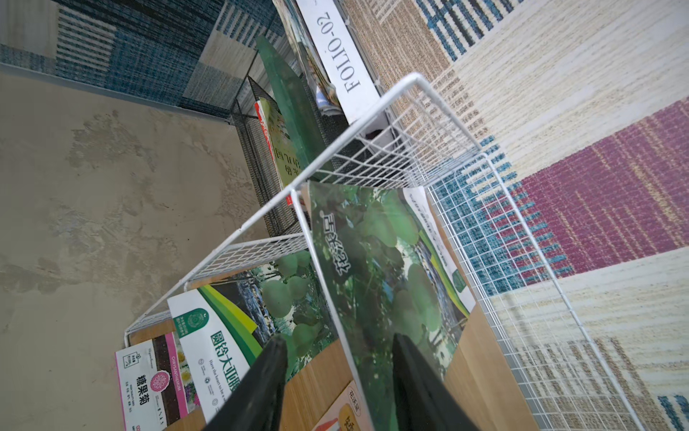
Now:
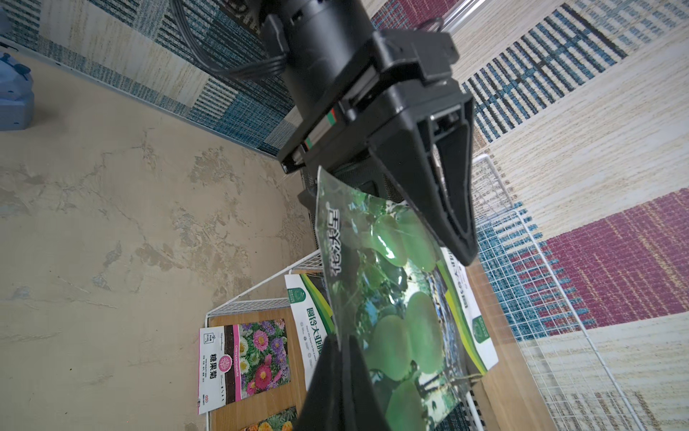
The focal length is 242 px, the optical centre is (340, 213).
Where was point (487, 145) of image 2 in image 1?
[451, 66]
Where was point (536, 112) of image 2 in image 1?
[511, 9]
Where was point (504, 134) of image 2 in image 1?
[471, 47]
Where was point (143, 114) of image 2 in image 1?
out of view
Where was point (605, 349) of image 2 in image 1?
[582, 297]
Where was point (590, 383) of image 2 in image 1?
[564, 332]
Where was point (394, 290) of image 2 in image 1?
moved
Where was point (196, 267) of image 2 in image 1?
[101, 277]
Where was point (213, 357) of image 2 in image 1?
[141, 379]
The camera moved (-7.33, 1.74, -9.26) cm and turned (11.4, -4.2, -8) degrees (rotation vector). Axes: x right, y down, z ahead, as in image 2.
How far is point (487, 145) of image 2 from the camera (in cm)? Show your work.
In image 1: (451, 66)
Lens distortion: small, but non-square pixels can throw off triangulation
Depth ~ 50.3 cm
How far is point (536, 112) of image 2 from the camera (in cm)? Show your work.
In image 1: (511, 9)
Lens distortion: small, but non-square pixels can throw off triangulation
Depth ~ 45.2 cm
